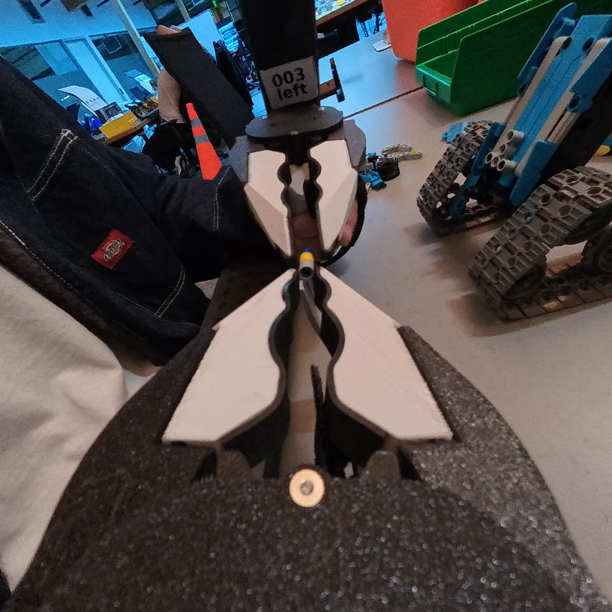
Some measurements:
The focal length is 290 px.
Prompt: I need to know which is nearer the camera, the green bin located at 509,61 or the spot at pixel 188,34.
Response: green bin located at 509,61

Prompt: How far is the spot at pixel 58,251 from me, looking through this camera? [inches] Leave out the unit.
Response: 9.9

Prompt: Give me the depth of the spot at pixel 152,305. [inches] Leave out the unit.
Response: 13.1

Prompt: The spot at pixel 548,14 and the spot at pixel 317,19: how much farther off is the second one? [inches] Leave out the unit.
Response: 69.9

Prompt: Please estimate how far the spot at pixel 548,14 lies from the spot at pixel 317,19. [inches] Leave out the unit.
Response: 98.8

